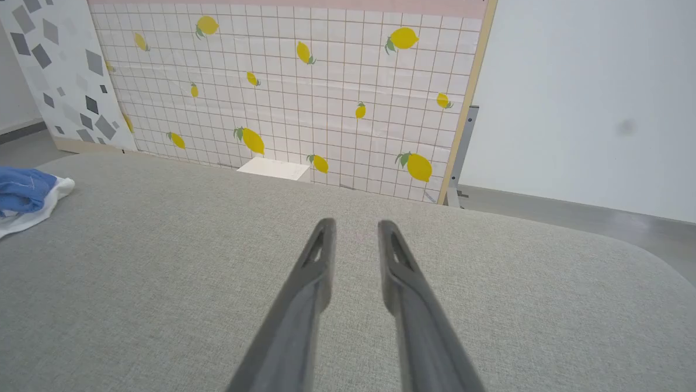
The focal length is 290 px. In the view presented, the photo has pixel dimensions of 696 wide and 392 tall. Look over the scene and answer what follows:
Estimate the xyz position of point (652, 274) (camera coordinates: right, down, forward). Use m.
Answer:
(0.389, 0.100, 0.351)

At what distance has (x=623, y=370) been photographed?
23.5 centimetres

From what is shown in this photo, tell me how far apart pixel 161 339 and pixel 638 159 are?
1.30m

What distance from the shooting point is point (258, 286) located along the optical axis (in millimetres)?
280

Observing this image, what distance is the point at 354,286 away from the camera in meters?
0.29

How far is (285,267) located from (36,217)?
33.3 centimetres

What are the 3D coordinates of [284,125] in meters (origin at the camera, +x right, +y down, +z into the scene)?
(-0.208, -0.233, 0.958)

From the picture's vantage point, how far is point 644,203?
960 millimetres

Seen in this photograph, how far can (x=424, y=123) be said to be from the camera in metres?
0.84

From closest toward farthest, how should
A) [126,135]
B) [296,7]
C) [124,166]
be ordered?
[124,166] < [296,7] < [126,135]

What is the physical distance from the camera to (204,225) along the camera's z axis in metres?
0.35

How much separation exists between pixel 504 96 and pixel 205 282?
0.99 m

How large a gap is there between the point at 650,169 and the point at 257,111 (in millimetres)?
1296

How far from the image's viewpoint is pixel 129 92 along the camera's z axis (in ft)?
3.43

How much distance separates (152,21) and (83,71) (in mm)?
419

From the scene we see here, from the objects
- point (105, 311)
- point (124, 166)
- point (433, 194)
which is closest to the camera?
point (105, 311)

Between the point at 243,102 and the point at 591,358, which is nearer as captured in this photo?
the point at 591,358

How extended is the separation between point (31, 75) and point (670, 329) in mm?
1958

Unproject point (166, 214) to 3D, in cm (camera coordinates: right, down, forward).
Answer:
(-23.5, 2.4, 37.0)

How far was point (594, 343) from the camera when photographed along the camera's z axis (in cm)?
25.4

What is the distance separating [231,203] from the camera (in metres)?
0.40

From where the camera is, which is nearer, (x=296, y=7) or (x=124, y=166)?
(x=124, y=166)

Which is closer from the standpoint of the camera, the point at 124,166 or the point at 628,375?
the point at 628,375
